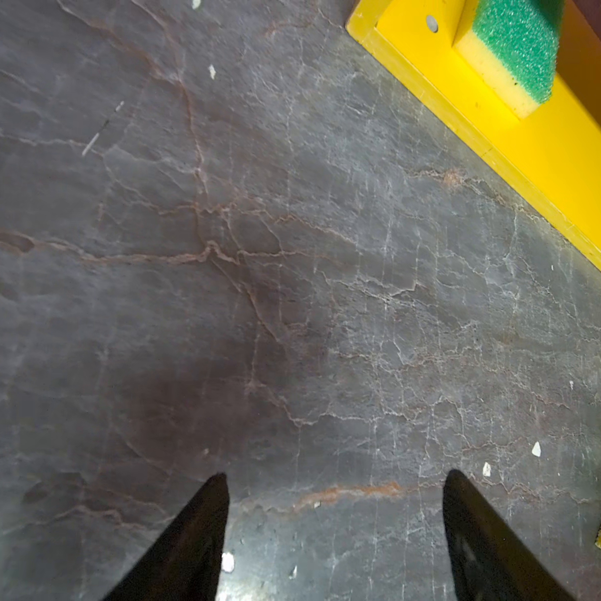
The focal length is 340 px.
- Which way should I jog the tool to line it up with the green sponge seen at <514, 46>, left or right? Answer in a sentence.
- To grasp the green sponge seen at <514, 46>, the jaws have to slide right.
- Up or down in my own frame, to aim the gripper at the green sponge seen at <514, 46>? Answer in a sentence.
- In the tool frame, pointing straight at the green sponge seen at <514, 46> requires the gripper to move up.
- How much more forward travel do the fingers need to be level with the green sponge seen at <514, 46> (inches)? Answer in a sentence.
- Along the tool axis, the green sponge seen at <514, 46> sits beyond the tool tip by 7.2 inches.
